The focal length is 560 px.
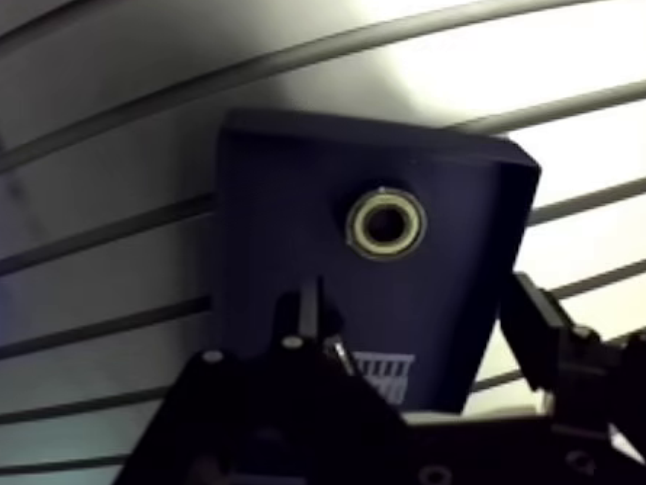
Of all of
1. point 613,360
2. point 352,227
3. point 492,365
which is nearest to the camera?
point 613,360

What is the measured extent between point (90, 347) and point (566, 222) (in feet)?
0.835

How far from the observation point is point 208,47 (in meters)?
0.209

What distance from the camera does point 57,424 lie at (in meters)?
0.308

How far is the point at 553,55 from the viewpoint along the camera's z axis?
21.5 centimetres

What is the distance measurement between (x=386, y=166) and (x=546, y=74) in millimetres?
82

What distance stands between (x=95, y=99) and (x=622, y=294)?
0.932ft

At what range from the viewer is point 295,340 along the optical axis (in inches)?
5.21

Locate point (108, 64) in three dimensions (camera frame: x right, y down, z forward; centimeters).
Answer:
(-8.8, -7.3, 21.0)

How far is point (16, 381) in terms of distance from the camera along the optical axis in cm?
29.0

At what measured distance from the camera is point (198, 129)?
0.226m

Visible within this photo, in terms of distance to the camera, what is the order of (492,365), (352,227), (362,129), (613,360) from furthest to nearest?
(492,365) → (352,227) → (362,129) → (613,360)

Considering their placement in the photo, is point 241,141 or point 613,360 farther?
point 241,141

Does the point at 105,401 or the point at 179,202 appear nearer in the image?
the point at 179,202

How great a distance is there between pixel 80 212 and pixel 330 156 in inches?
4.63

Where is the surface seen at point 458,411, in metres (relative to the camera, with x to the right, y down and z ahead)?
(0.070, 0.088, 0.276)

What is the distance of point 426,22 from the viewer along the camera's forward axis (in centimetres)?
21.4

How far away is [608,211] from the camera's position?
9.96 inches

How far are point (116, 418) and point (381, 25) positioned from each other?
0.259m

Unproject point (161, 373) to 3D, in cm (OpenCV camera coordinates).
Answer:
(-8.7, 7.1, 28.8)

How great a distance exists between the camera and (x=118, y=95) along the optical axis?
0.216 m

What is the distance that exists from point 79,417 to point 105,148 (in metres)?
0.175

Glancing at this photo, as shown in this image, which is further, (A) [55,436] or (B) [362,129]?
(A) [55,436]
